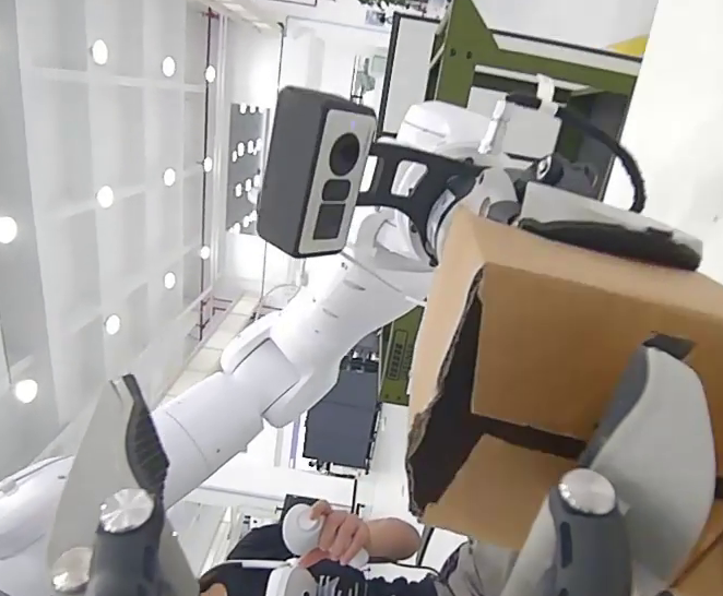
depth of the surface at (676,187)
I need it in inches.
16.9 in
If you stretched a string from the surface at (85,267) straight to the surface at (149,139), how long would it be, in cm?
150.0 cm
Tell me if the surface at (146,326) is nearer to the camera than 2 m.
no
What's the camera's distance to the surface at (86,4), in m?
4.434 m
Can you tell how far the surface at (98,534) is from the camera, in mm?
79 mm
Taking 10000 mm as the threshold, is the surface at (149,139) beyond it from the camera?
no
